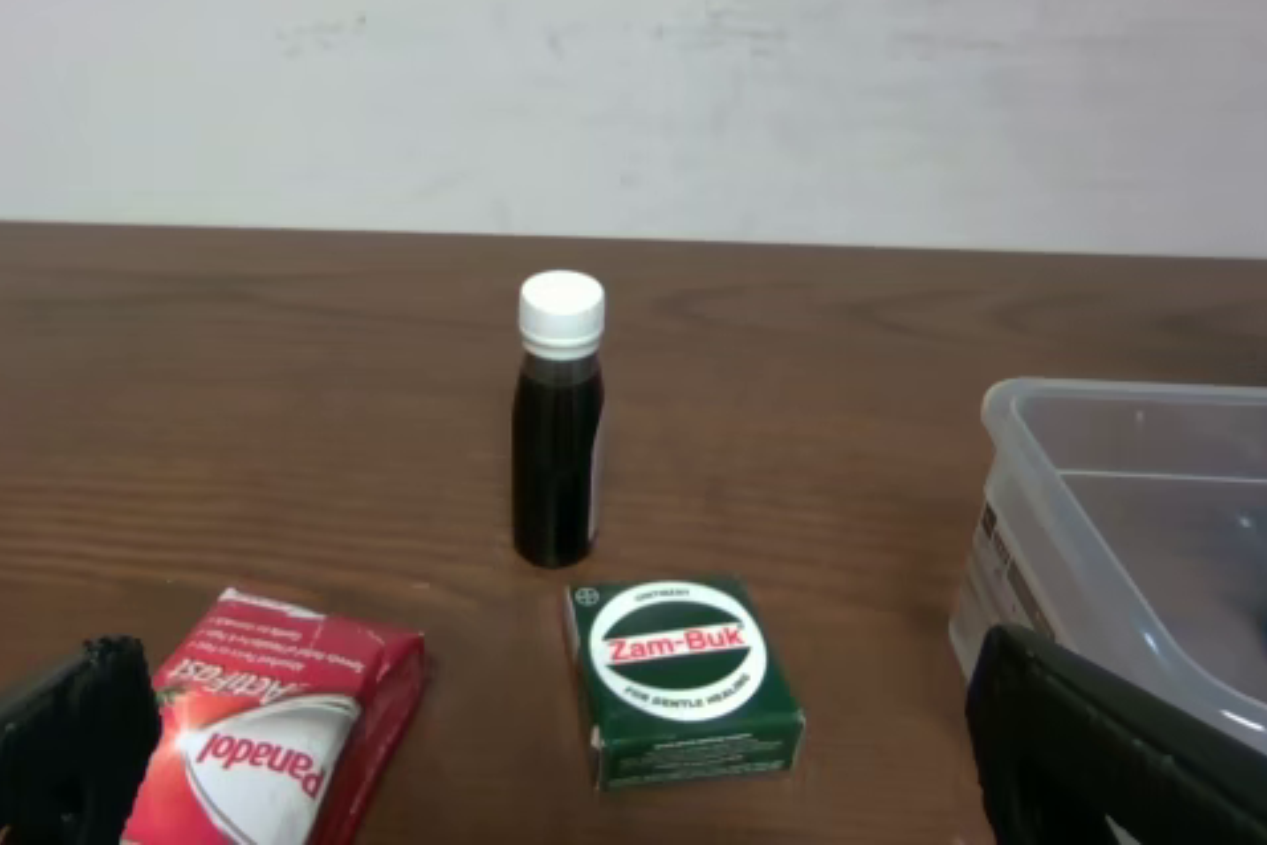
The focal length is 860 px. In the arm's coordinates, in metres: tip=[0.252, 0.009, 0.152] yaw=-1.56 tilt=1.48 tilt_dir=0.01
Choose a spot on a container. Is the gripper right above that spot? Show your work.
Container: pixel (1180, 496)
Spot straight below the gripper: below the image
Error right in the image ≈ 0.218 m
Error up in the image ≈ 0.159 m
Image right, in the arm's axes = (cos(yaw), sin(yaw)) = (cos(-1.56), sin(-1.56)) = (0.011, -1.000)
Image up, in the arm's axes = (-sin(yaw), cos(yaw)) = (1.000, 0.011)
Move = error right * image right + error up * image up = 0.218 * (0.011, -1.000) + 0.159 * (1.000, 0.011) = (0.161, -0.216) m
Goal = tip + move = (0.252, 0.009) + (0.161, -0.216) = (0.413, -0.207) m
Length of the move = sqrt(0.161^2 + (-0.216)^2) = 0.269 m
Lined up (within 0.02 m)? 0.269 >= 0.02, so no
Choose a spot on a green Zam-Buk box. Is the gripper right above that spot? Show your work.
Green Zam-Buk box: pixel (690, 711)
Spot straight below the gripper: below the image
Error right in the image ≈ 0.050 m
Error up in the image ≈ 0.103 m
Image right, in the arm's axes = (cos(yaw), sin(yaw)) = (cos(-1.56), sin(-1.56)) = (0.011, -1.000)
Image up, in the arm's axes = (-sin(yaw), cos(yaw)) = (1.000, 0.011)
Move = error right * image right + error up * image up = 0.050 * (0.011, -1.000) + 0.103 * (1.000, 0.011) = (0.104, -0.049) m
Goal = tip + move = (0.252, 0.009) + (0.104, -0.049) = (0.356, -0.040) m
Length of the move = sqrt(0.104^2 + (-0.049)^2) = 0.115 m
Lined up (within 0.02 m)? 0.115 >= 0.02, so no
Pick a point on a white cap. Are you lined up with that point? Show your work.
White cap: pixel (563, 300)
Spot straight below the gripper: below the image
Error right in the image ≈ 0.010 m
Error up in the image ≈ 0.197 m
Image right, in the arm's axes = (cos(yaw), sin(yaw)) = (cos(-1.56), sin(-1.56)) = (0.011, -1.000)
Image up, in the arm's axes = (-sin(yaw), cos(yaw)) = (1.000, 0.011)
Move = error right * image right + error up * image up = 0.010 * (0.011, -1.000) + 0.197 * (1.000, 0.011) = (0.197, -0.008) m
Goal = tip + move = (0.252, 0.009) + (0.197, -0.008) = (0.449, 0.001) m
Length of the move = sqrt(0.197^2 + (-0.008)^2) = 0.197 m
Lined up (within 0.02 m)? 0.197 >= 0.02, so no
